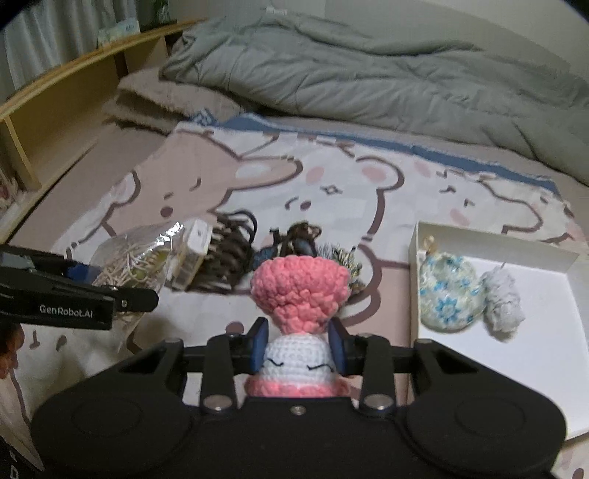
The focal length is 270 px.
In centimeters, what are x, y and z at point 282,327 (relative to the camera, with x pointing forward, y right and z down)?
(13.4, -0.9, 3.6)

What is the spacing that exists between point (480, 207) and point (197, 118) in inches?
26.78

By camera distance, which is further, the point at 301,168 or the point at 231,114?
the point at 231,114

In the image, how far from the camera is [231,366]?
0.241 ft

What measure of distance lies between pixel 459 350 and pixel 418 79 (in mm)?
772

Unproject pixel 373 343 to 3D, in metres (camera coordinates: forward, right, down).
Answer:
(0.090, 0.026, 0.031)

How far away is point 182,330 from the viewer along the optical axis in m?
0.289

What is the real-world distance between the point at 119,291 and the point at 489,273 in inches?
14.75

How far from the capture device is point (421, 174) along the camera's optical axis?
0.463 m

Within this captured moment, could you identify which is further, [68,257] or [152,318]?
[68,257]

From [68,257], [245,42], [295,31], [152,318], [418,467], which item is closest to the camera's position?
[418,467]

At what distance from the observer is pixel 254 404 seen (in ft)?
0.183

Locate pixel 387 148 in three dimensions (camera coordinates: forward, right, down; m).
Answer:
(0.527, 0.182, -0.227)

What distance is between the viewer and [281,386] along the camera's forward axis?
10.0 centimetres

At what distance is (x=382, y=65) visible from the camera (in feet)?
2.264

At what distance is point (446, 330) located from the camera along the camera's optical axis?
10.70 inches

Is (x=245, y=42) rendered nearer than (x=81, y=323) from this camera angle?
No

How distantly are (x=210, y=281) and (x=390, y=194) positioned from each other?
31.0 cm

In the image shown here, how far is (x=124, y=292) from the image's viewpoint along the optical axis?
6.00 inches

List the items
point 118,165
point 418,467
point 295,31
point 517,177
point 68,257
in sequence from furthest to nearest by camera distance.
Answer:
point 295,31 → point 118,165 → point 517,177 → point 68,257 → point 418,467

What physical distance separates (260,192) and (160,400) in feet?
1.377

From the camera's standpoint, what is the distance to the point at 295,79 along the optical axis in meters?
0.613

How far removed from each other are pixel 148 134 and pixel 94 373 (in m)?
0.680
